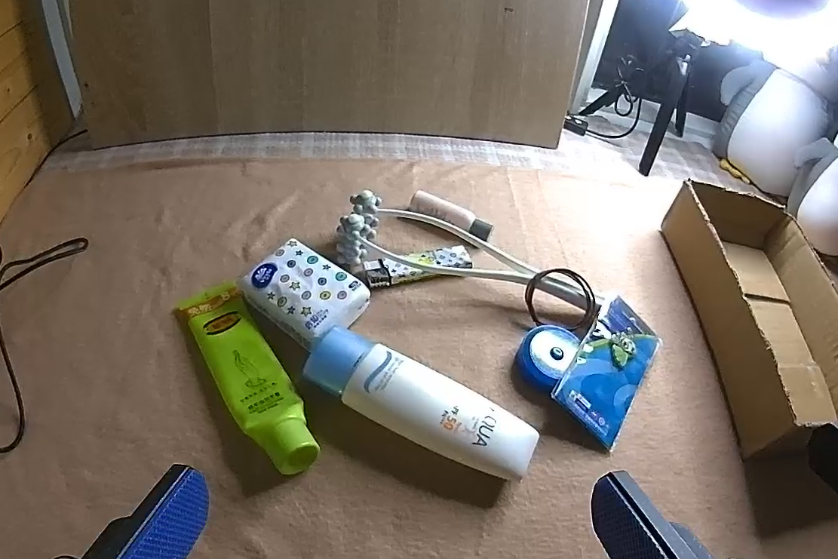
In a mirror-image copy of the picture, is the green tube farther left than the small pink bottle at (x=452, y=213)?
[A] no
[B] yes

[A]

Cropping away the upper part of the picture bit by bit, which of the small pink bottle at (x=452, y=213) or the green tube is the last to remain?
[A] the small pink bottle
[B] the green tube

[B]

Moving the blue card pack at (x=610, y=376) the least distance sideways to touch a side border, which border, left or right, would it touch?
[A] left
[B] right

[B]

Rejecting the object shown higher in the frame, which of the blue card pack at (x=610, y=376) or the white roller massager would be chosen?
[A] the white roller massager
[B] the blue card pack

[B]

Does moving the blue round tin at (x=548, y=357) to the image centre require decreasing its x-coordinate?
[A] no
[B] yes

[B]

